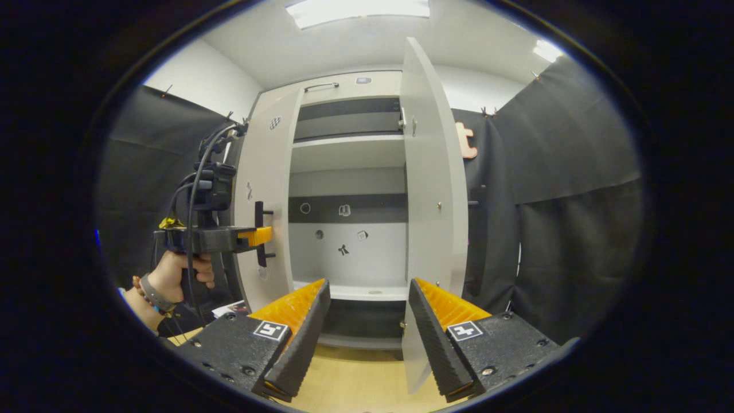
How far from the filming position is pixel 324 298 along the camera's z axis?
119 mm

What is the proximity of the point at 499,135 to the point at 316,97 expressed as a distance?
72.4cm

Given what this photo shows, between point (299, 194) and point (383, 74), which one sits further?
point (299, 194)

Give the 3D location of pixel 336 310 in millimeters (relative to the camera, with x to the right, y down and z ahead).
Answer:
(-86, 302, 423)

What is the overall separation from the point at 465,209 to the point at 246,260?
0.311 m

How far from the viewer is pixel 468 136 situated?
1.923 ft

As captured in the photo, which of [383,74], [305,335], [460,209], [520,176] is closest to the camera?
[305,335]

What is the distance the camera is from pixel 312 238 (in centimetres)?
50.7

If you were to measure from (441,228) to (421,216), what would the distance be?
7.7 cm

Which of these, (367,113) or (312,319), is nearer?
(312,319)

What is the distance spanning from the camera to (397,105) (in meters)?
0.349

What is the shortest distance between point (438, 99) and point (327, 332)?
0.568 metres

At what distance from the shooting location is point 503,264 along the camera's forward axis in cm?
54.1

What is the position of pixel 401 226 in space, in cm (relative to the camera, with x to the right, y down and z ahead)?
(8.8, 4.6, 48.4)

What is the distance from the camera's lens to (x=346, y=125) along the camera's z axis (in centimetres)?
44.2

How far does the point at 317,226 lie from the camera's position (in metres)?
0.507

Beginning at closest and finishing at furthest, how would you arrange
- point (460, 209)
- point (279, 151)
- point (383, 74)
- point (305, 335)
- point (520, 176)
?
point (305, 335)
point (460, 209)
point (279, 151)
point (383, 74)
point (520, 176)

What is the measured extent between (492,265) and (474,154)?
480mm

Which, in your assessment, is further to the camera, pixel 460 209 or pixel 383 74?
pixel 383 74

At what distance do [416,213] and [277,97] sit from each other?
432mm

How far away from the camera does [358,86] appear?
0.322 metres

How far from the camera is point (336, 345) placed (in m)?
0.349

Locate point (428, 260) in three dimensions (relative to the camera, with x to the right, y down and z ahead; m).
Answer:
(0.061, 0.058, 0.174)
